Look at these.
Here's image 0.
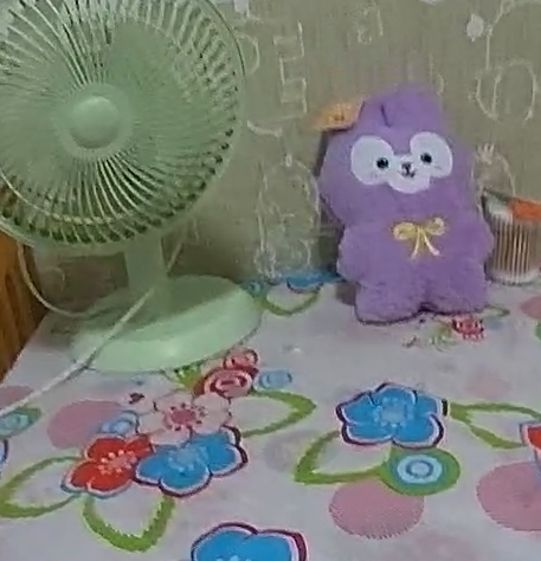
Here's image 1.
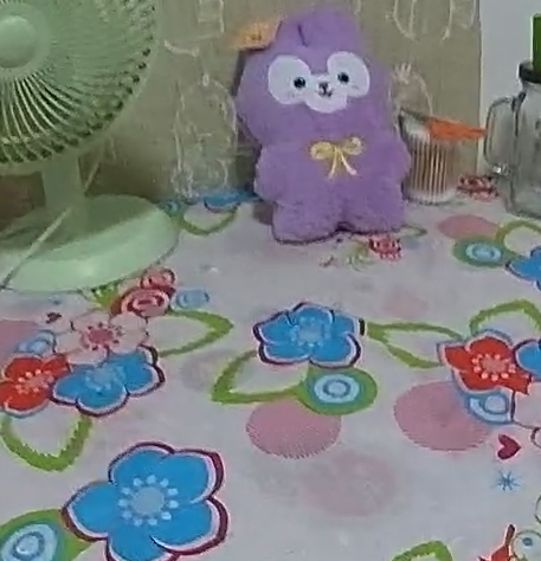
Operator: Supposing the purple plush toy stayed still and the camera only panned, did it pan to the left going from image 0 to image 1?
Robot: No
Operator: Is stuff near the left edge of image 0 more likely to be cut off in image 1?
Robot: Yes
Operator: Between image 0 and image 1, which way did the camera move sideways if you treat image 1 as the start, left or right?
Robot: Left
